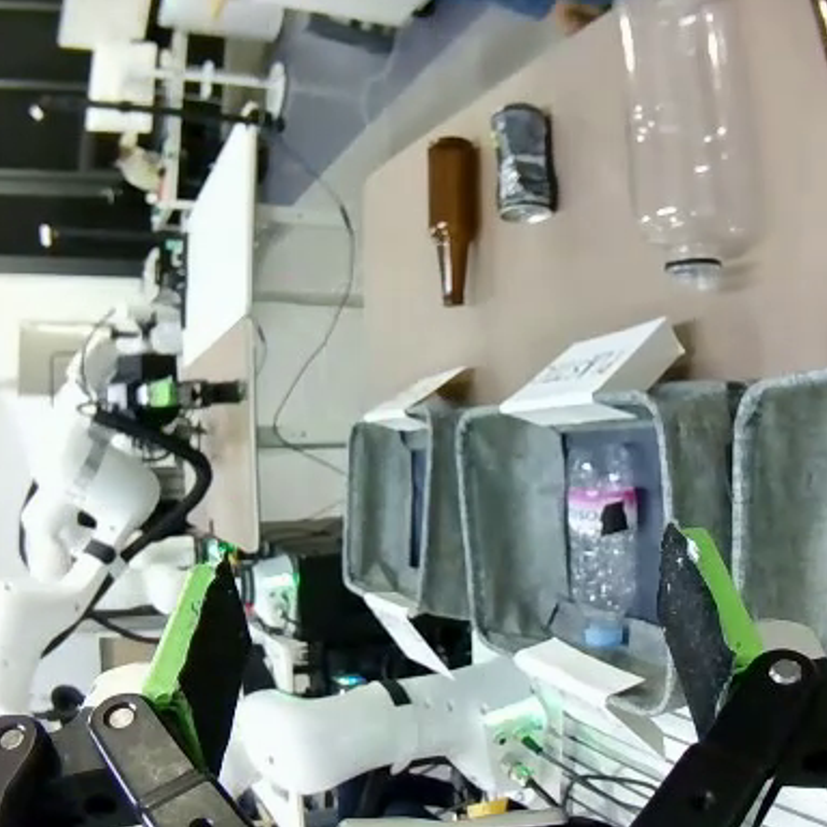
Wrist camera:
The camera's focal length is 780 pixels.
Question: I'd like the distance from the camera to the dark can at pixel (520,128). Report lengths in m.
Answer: 0.74 m

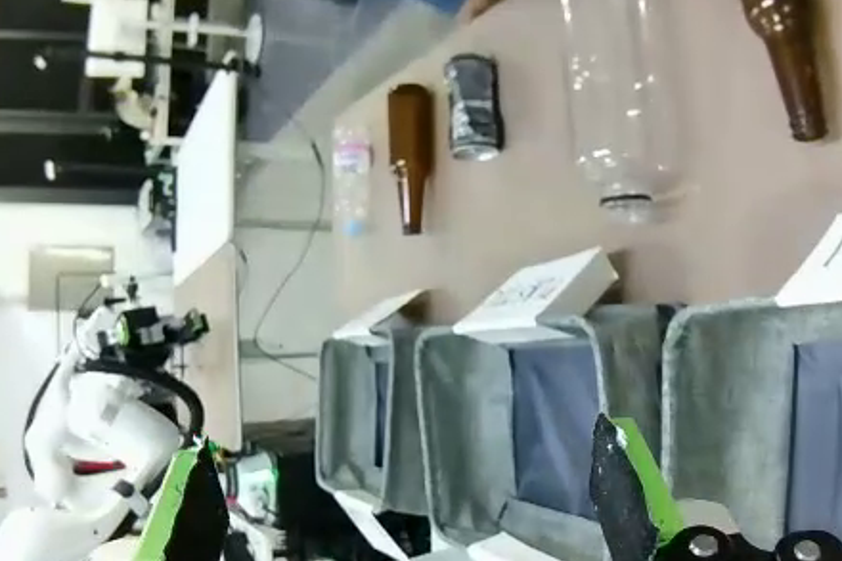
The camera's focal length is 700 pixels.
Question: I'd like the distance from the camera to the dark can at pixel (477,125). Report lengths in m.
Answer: 0.73 m

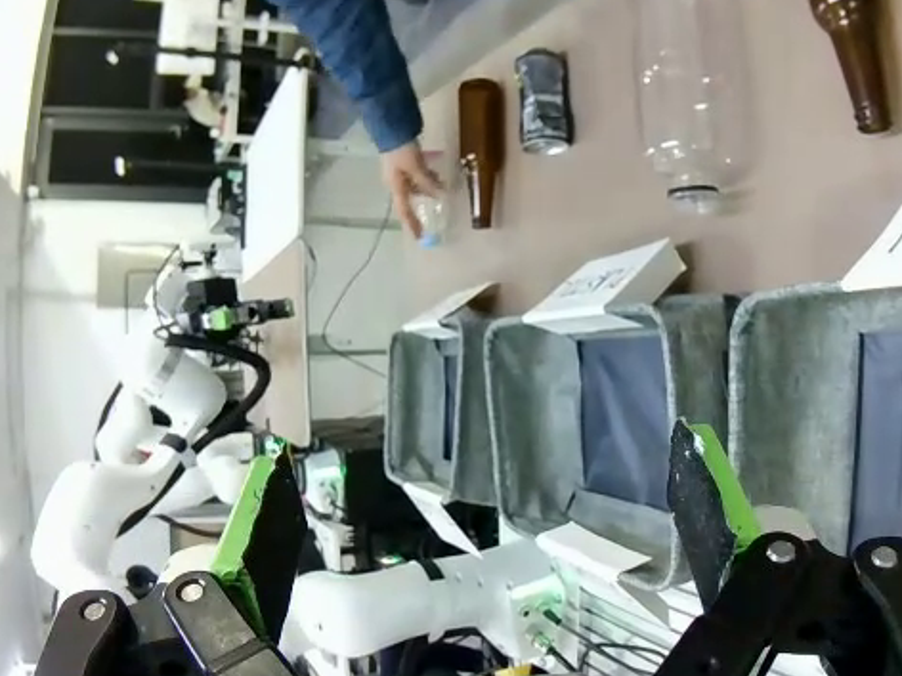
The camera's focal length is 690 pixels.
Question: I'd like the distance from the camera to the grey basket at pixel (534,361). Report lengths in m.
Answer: 0.72 m

